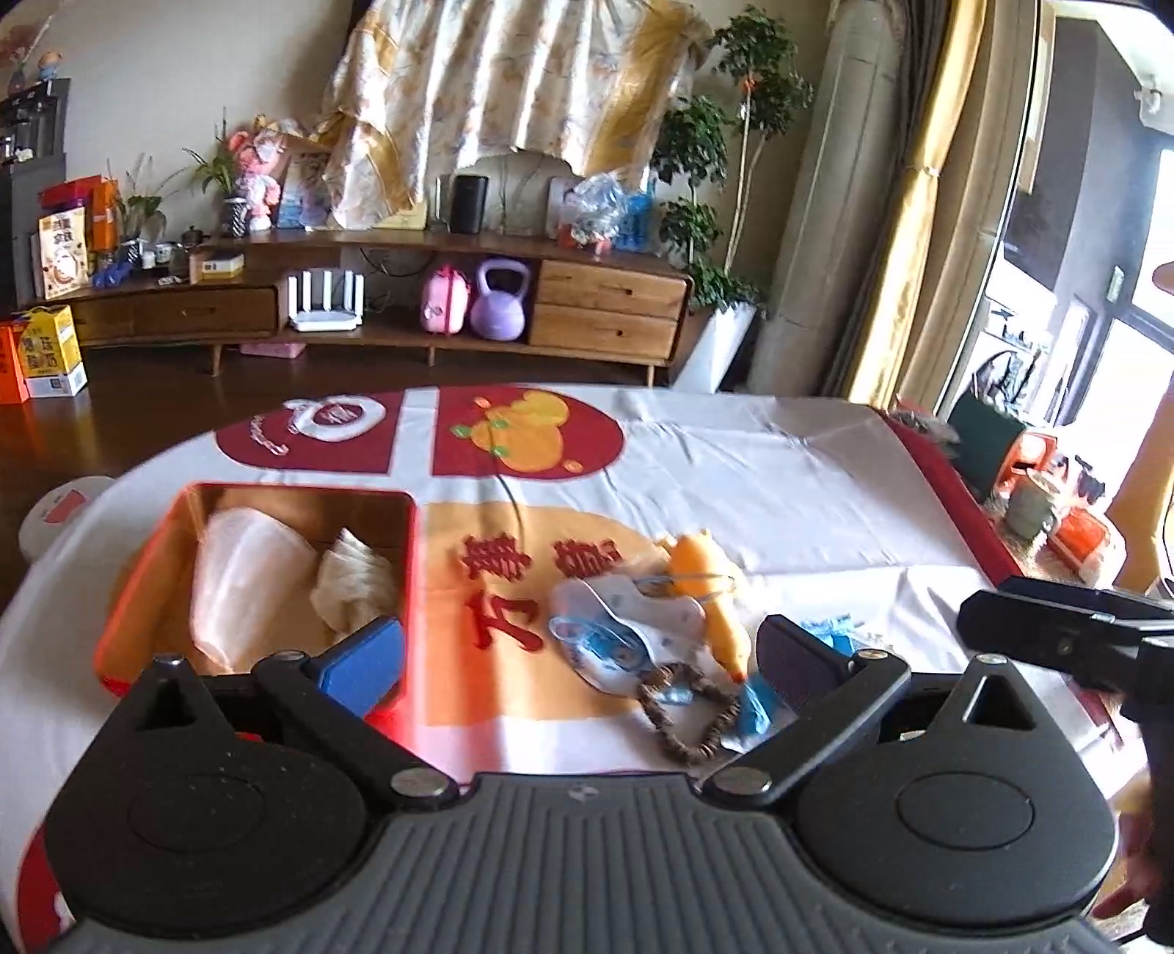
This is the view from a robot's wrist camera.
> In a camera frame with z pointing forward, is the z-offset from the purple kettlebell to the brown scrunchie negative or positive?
Negative
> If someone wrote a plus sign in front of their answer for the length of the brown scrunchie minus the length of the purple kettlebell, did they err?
Yes
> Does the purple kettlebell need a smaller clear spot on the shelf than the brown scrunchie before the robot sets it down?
No
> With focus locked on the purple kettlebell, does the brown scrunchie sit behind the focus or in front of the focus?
In front of the focus
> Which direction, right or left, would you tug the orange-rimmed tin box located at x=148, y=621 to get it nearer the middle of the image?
Right
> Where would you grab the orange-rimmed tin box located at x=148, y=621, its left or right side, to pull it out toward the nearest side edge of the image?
Left
